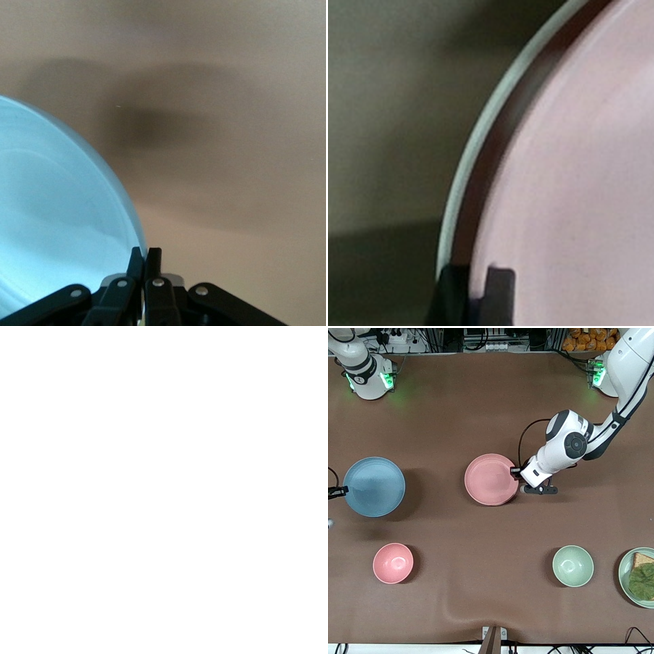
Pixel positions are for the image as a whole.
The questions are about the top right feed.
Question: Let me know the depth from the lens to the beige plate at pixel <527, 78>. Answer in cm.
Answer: 15.1 cm

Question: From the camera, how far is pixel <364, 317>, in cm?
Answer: 18.8 cm

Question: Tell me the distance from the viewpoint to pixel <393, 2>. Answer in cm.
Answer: 15.7 cm

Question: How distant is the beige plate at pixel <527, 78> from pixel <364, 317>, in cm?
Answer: 8.7 cm

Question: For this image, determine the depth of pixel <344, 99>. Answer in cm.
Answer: 16.2 cm

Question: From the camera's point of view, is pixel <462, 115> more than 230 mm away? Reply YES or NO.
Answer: NO

